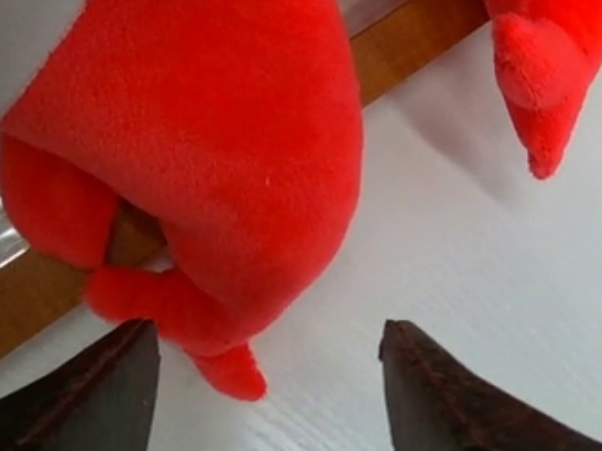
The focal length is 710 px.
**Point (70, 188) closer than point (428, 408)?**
no

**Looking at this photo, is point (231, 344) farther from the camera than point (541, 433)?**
yes

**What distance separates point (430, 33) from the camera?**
228 mm

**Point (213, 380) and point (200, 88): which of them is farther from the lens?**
point (213, 380)

